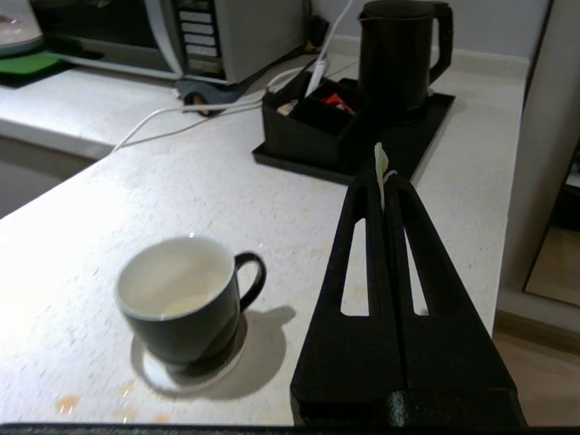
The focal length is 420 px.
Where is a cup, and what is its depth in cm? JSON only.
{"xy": [174, 332], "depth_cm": 30.8}
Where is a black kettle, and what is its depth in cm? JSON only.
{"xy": [396, 76], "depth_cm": 70.0}
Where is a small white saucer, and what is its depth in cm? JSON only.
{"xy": [177, 382], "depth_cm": 36.1}
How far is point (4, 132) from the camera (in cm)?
78.1
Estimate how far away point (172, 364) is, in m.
0.342
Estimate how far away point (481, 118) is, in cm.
77.4
